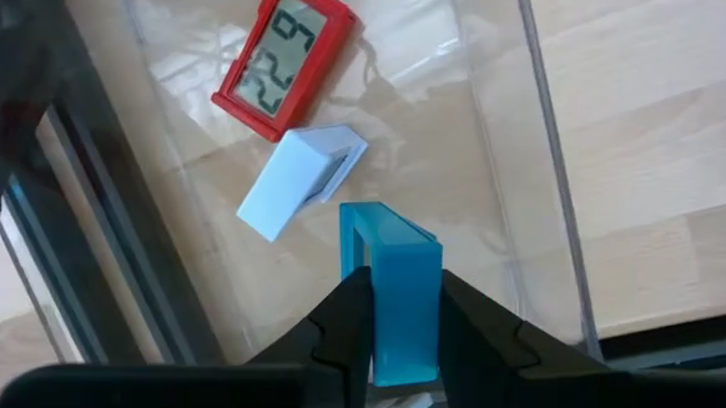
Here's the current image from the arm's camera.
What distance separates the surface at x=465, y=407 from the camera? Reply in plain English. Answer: The distance from the camera to the surface at x=465, y=407 comes out to 7.4 cm.
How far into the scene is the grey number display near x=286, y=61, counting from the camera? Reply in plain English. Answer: Measured from the camera, the grey number display near x=286, y=61 is 16.9 cm away.
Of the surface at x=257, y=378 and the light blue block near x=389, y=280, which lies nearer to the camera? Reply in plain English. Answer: Comparing how far the surface at x=257, y=378 and the light blue block near x=389, y=280 are from the camera, the nearer is the surface at x=257, y=378.
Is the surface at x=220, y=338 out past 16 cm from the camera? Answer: yes
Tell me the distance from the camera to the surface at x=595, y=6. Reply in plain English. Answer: The camera is separated from the surface at x=595, y=6 by 15.6 cm.
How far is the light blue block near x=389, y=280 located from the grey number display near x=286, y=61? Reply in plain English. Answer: As the crow flies, the light blue block near x=389, y=280 to the grey number display near x=286, y=61 is 11.6 cm.
